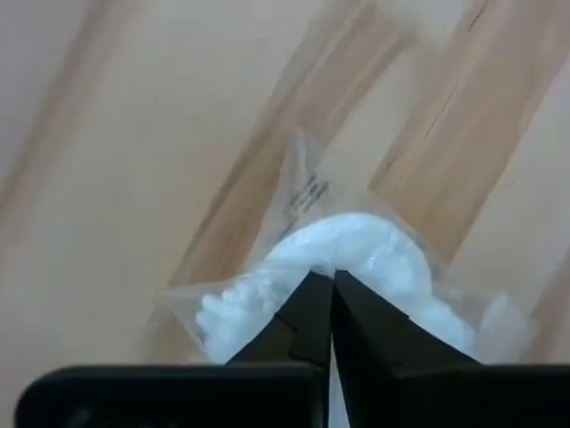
### Distance of the spot at pixel <448, 348> from the lens (inches)? Format: JSON
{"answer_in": 2.5}

### How much distance separates the camera from the spot at pixel <404, 80> (inches)? Format: JSON
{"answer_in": 5.0}

### For this image, determine the depth of the stray white lumpy packet located at <350, 255>. In inches, please. Format: JSON
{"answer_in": 4.8}

### What is the distance between the camera and the spot at pixel <119, 227> (inches)? Format: JSON
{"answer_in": 4.7}

### Estimate how far from the lens the spot at pixel <276, 121> is. In inches, please. Format: JSON
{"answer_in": 4.8}

